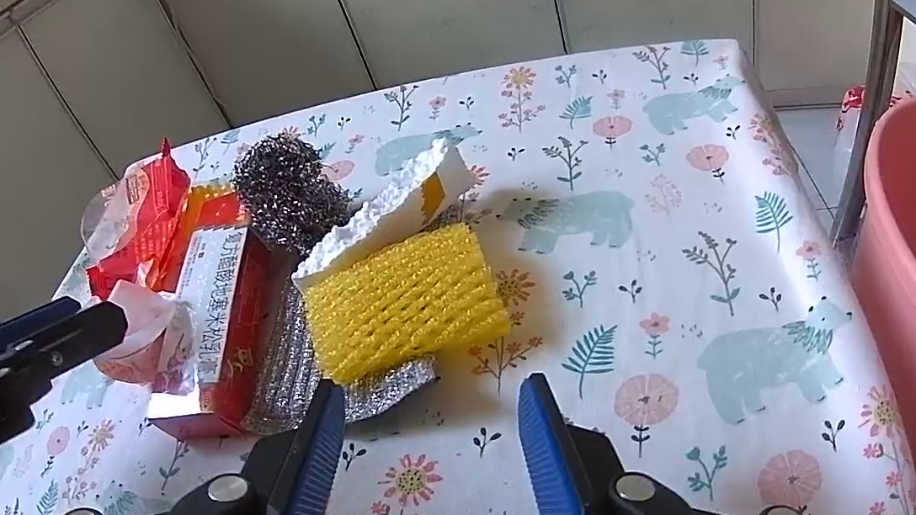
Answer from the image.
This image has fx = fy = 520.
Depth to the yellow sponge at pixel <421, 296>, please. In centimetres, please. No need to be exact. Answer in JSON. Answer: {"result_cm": 20}
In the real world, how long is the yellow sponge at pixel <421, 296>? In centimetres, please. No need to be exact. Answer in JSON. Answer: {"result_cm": 8}
